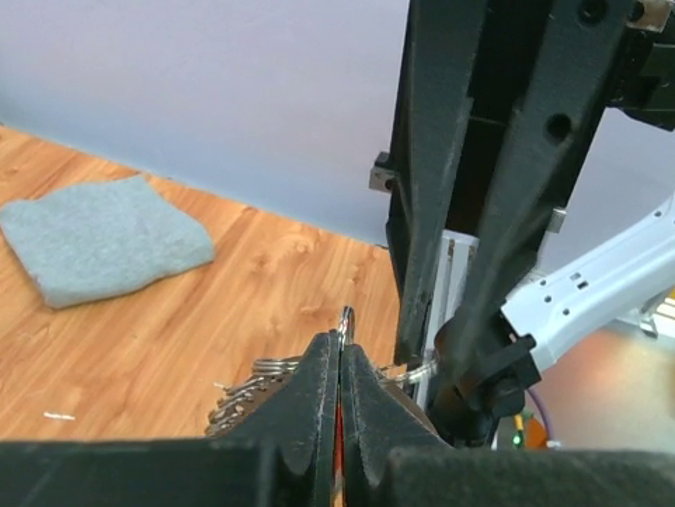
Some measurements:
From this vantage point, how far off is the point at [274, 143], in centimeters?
approximately 77.0 cm
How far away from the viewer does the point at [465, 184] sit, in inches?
approximately 8.1 in
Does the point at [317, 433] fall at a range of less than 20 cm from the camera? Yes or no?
yes
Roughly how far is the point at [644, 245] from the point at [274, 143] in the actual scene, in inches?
approximately 19.4 in
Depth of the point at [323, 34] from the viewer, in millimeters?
approximately 670 mm
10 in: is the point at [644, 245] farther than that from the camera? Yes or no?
yes
